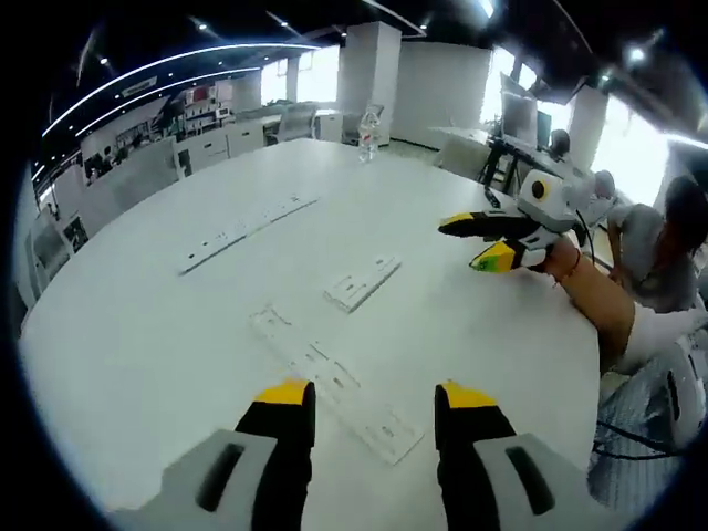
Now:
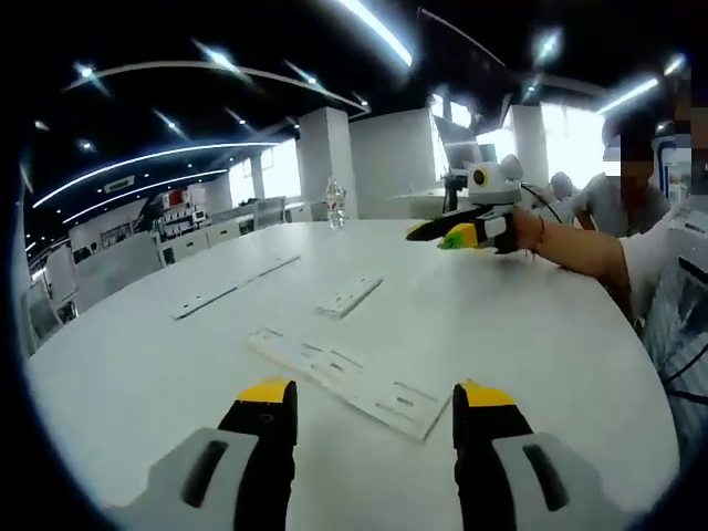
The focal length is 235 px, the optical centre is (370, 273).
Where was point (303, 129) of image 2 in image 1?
[350, 39]
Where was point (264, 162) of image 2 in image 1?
[302, 63]
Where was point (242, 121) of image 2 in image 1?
[284, 23]
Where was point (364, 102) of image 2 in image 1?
[423, 25]
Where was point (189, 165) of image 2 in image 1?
[219, 63]
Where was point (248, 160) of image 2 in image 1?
[284, 60]
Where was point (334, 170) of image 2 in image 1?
[376, 88]
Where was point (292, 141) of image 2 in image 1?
[336, 47]
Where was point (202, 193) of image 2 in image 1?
[230, 89]
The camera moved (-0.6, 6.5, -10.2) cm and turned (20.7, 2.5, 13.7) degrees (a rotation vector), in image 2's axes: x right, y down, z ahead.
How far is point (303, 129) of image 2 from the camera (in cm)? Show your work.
In image 1: (350, 39)
Lens distortion: too large to triangulate
Estimated depth ≈ 392.0 cm
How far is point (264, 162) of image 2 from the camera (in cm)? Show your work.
In image 1: (302, 63)
Lens distortion: too large to triangulate
Estimated depth ≈ 517.0 cm
